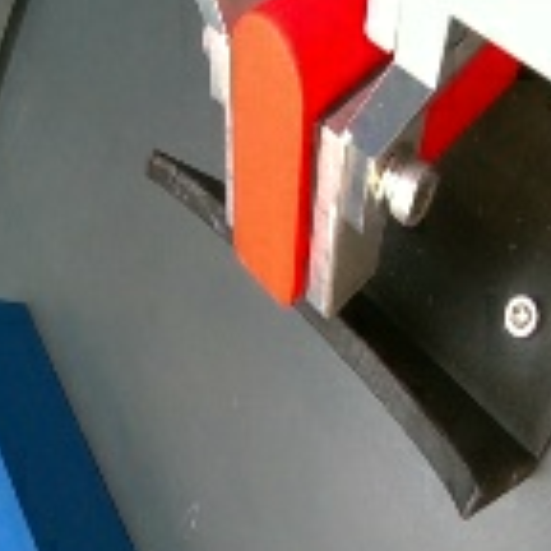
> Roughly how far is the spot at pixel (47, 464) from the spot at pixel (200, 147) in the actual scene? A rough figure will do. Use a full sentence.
The estimated distance from the spot at pixel (200, 147) to the spot at pixel (47, 464) is 13 centimetres.
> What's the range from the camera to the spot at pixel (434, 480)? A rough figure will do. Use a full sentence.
The range from the camera to the spot at pixel (434, 480) is 20 centimetres.
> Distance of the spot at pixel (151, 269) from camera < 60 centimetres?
Yep
